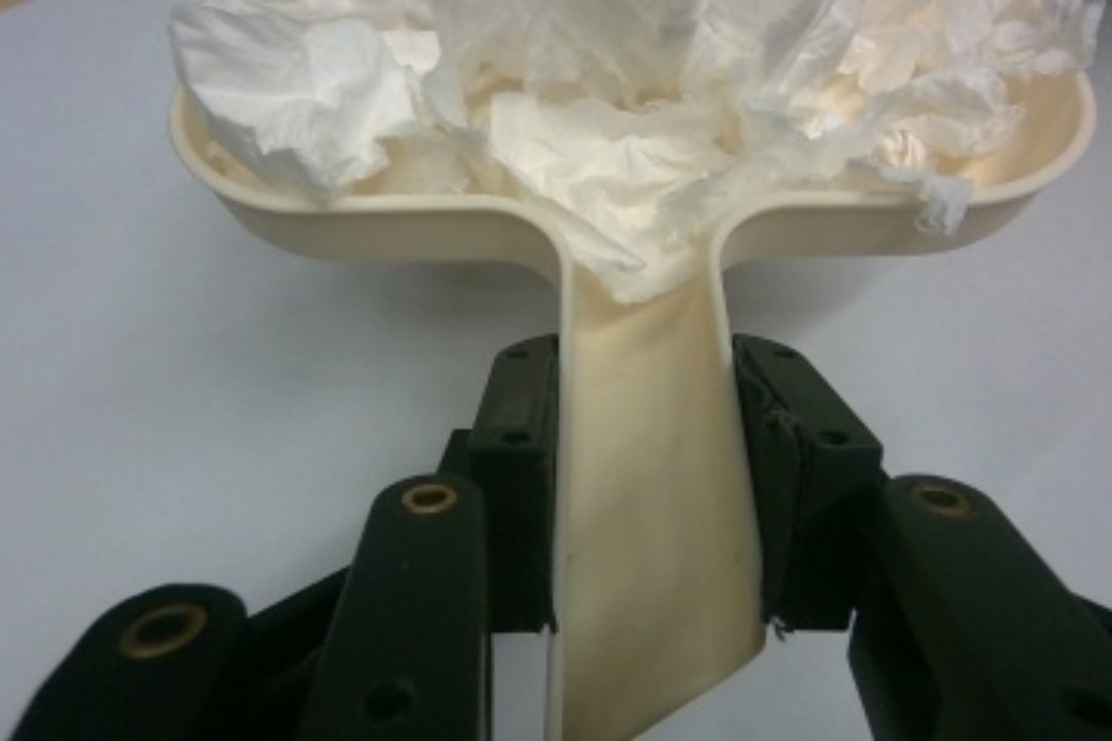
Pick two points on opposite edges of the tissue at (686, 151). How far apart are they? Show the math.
Physical span ≈ 13.0 cm
Opposite edges: (223, 151), (993, 151)
Span in the image = 993 - 223 = 770 px
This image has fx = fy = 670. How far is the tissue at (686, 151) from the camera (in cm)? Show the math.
Depth = focal length * physical span / span in the image = 670 * 13.0 / 770 = 11.3 cm
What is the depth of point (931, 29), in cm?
12.6
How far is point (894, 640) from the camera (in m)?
0.064
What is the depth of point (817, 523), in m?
0.072
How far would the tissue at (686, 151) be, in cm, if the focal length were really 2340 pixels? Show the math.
Depth = focal length * physical span / span in the image = 2340 * 13.0 / 770 = 39.5 cm
